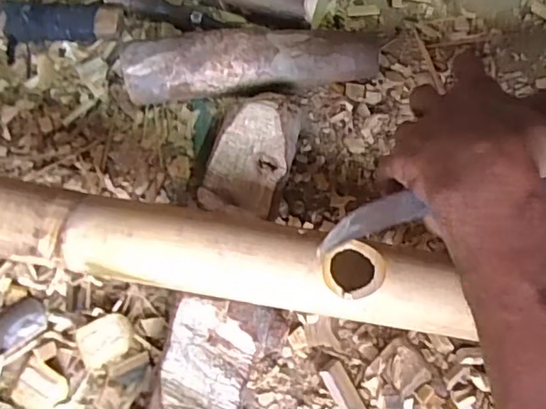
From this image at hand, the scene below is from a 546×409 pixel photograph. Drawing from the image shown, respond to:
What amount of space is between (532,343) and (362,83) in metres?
0.379

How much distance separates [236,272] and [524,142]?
0.235 metres

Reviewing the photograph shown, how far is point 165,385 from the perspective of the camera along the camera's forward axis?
440 millimetres

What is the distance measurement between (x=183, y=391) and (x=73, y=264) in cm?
12.8

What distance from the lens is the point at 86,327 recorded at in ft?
1.604

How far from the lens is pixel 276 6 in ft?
1.841

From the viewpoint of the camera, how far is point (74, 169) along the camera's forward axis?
545mm

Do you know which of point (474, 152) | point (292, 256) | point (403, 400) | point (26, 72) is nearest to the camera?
point (474, 152)

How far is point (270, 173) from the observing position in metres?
0.486

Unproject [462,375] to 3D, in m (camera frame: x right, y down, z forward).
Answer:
(0.163, 0.144, 0.476)

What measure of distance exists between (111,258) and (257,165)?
0.149 meters

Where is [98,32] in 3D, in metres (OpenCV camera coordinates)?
(-0.184, -0.183, 0.575)

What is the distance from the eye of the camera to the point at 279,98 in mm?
505

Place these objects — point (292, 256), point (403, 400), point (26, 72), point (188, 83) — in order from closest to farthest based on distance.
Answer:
point (292, 256), point (403, 400), point (188, 83), point (26, 72)

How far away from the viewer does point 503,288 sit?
24.9 cm

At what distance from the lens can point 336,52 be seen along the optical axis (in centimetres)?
52.8

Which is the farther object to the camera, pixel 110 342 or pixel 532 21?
pixel 532 21

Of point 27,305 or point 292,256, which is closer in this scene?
point 292,256

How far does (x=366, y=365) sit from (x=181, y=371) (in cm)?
15.7

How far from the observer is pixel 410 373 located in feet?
1.569

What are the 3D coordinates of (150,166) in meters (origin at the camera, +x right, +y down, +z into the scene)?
(-0.120, -0.040, 0.548)

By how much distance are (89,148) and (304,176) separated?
215mm

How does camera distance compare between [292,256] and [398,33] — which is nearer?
[292,256]
